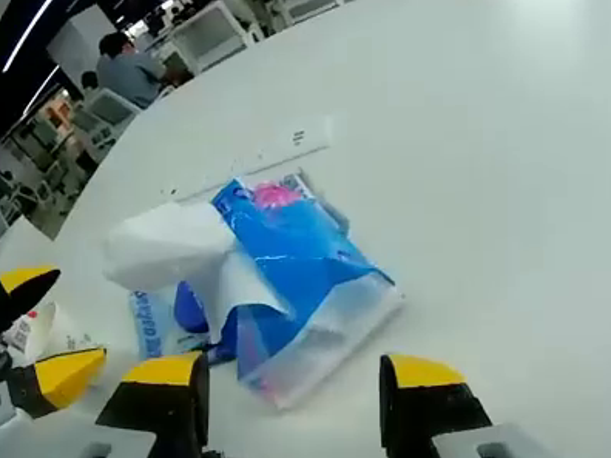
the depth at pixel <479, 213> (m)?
0.170
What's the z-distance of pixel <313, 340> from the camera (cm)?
15.2
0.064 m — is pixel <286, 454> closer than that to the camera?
no
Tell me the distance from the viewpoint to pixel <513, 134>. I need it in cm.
18.8
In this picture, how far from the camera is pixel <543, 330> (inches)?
4.6
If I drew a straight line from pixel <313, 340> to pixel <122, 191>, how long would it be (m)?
0.457
